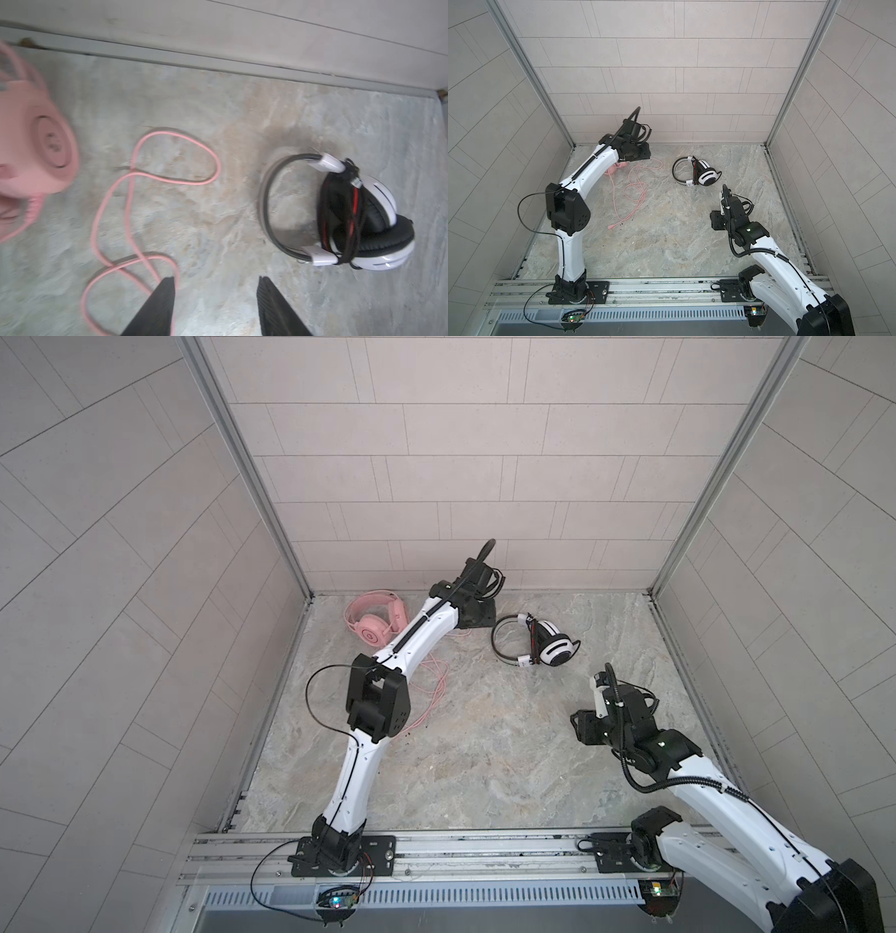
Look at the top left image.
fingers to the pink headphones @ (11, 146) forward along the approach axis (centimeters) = 9.5
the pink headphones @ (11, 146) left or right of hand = left
